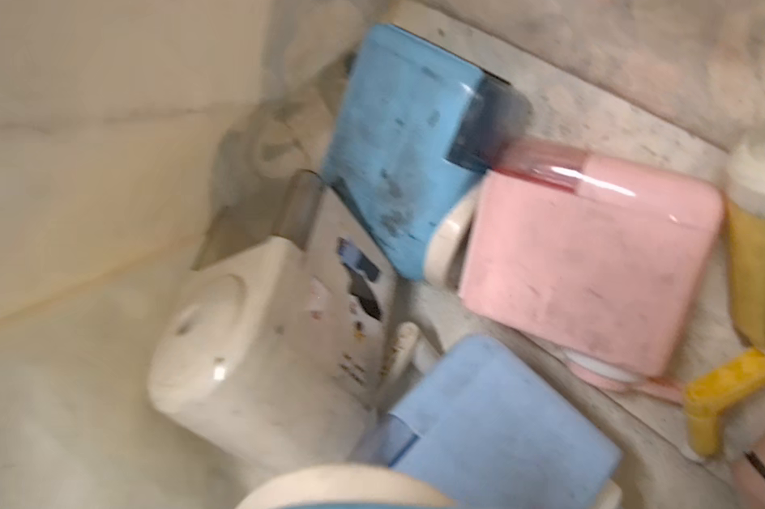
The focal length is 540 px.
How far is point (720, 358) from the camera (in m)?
0.200
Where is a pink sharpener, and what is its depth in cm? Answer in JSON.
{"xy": [594, 231], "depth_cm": 17.8}
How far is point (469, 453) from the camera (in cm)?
17.0
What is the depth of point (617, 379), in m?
0.200
